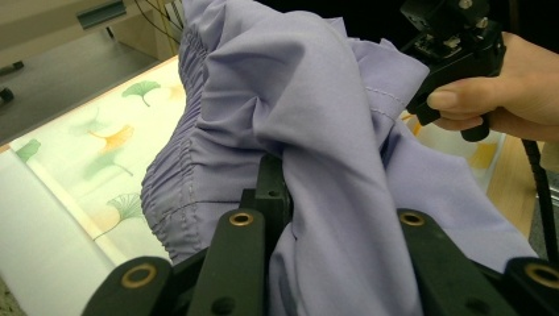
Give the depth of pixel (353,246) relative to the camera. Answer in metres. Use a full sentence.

Pixel (353,246) is at a depth of 0.069 m.

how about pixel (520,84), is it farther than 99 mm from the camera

yes

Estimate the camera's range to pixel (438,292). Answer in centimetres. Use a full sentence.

The range from the camera to pixel (438,292) is 5.3 cm.

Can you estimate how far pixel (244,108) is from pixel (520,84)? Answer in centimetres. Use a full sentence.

From pixel (520,84) to pixel (244,108) it is 20.6 cm.

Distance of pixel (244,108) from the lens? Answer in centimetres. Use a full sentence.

In this image, the depth of pixel (244,108) is roughly 11.6 cm.

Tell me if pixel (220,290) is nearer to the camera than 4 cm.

no

